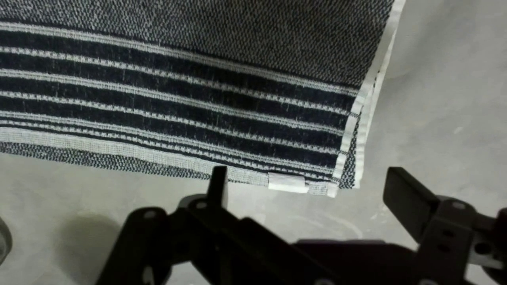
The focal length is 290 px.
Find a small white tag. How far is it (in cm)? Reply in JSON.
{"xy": [284, 182], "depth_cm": 29.9}
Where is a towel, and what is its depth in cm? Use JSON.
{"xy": [168, 87], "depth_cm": 26.7}
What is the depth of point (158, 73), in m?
0.263
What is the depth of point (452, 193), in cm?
32.2
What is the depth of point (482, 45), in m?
0.272
